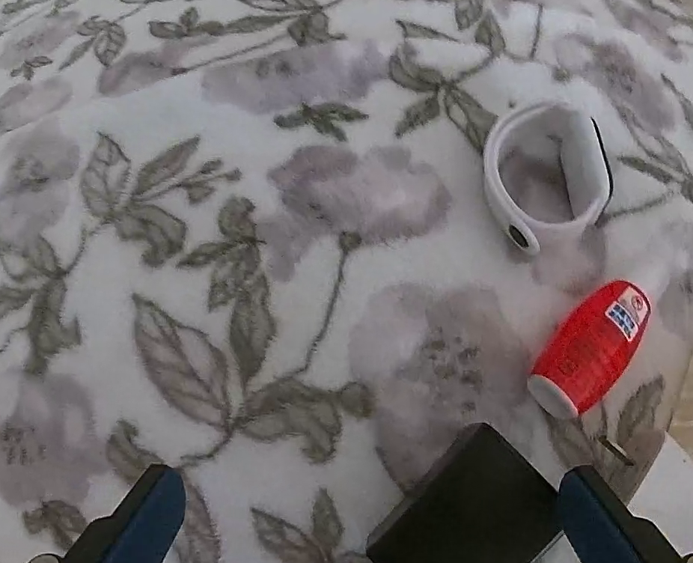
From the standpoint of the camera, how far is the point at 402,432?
14.5 centimetres

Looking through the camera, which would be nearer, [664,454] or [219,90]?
[664,454]

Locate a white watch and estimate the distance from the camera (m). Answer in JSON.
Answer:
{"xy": [546, 173], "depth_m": 0.177}

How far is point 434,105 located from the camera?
18.9 cm

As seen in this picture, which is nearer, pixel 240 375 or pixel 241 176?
pixel 240 375

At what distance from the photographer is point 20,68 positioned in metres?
0.225

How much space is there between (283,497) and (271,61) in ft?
0.567

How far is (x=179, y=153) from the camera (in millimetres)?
185

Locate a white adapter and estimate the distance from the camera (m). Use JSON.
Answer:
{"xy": [680, 499], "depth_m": 0.108}

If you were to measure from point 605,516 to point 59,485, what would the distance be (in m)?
0.180

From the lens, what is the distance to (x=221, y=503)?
137 mm

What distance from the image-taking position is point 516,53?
0.666 feet

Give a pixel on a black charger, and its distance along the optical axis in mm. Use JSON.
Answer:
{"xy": [467, 534], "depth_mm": 109}

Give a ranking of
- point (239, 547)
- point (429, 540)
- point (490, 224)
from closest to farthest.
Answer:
1. point (429, 540)
2. point (239, 547)
3. point (490, 224)

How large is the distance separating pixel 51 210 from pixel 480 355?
194mm

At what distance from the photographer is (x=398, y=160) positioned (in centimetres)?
18.0

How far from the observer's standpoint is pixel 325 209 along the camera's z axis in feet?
0.568

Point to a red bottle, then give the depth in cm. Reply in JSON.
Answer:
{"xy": [587, 345], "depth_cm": 13.4}

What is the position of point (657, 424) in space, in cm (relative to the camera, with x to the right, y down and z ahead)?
(11.9, 5.2, 14.1)

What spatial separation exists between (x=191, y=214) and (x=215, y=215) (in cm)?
1.1

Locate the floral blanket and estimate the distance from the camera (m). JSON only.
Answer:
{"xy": [220, 199], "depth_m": 0.176}

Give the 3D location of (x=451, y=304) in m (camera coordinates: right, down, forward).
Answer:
(0.037, 0.008, 0.159)
